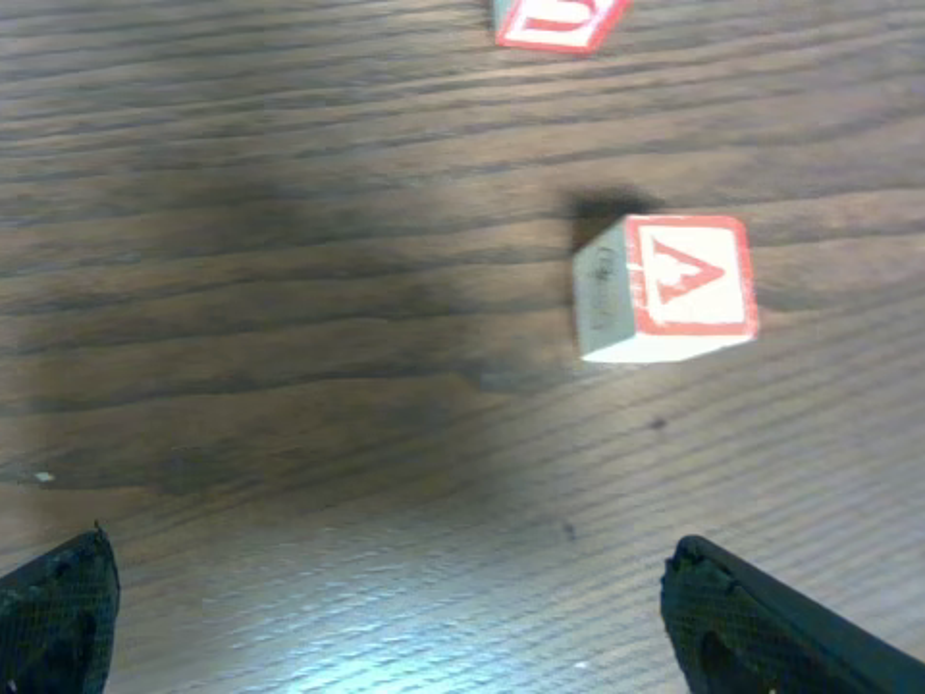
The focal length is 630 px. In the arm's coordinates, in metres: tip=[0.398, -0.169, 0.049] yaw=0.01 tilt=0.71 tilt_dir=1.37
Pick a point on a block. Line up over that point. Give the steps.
Block: at (663, 268)
Where the gripper would land: (346, 541)
Error right in the picture ~ 0.069 m
Error up in the picture ~ 0.062 m
Picture right, in the arm's axes = (cos(yaw), sin(yaw)) = (cos(0.01), sin(0.01)) = (1.000, 0.010)
Picture up, in the arm's axes = (-sin(yaw), cos(yaw)) = (-0.010, 1.000)
Move = error right * picture right + error up * picture up = 0.069 * (1.000, 0.010) + 0.062 * (-0.010, 1.000) = (0.068, 0.063) m
Goal = tip + move = (0.398, -0.169) + (0.068, 0.063) = (0.466, -0.106) m
Length of the move = sqrt(0.068**2 + 0.063**2) = 0.093 m
Lined up before the move (within 0.02 m)? 0.093 >= 0.02, so no
